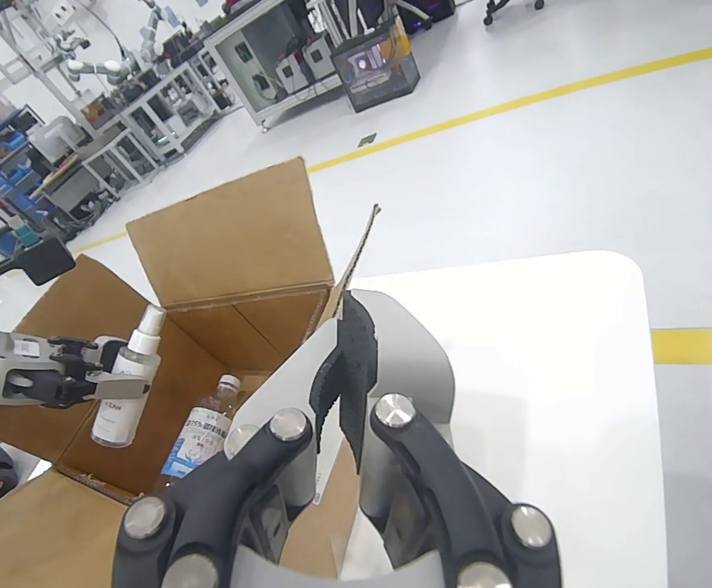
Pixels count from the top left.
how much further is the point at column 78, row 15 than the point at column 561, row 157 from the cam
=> Approx. 2.73 m
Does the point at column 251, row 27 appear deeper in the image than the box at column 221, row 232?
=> Yes
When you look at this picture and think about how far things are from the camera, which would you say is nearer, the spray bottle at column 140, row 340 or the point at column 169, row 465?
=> The spray bottle at column 140, row 340
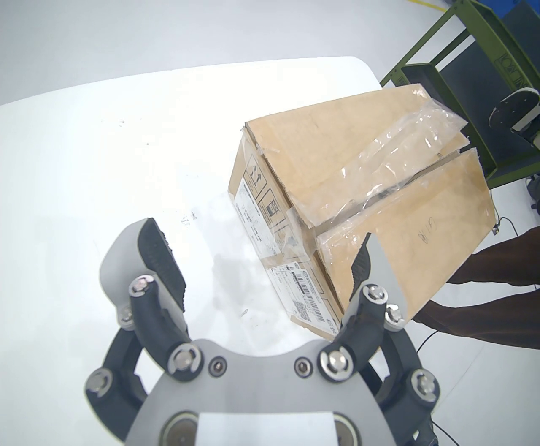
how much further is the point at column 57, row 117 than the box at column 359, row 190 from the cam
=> Approx. 0.08 m
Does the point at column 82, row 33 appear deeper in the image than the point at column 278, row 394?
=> Yes
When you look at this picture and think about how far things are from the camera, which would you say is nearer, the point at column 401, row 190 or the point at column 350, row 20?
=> The point at column 401, row 190
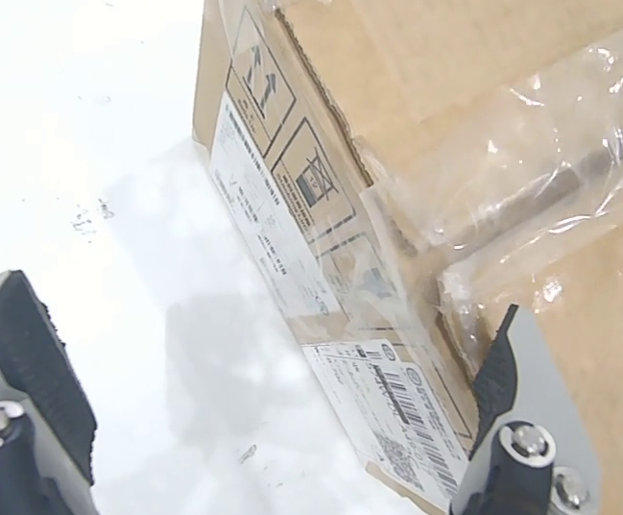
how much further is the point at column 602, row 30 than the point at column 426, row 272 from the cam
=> Approx. 0.03 m
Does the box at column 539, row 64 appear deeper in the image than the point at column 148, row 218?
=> No
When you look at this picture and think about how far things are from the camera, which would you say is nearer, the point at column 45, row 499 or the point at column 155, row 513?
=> The point at column 45, row 499
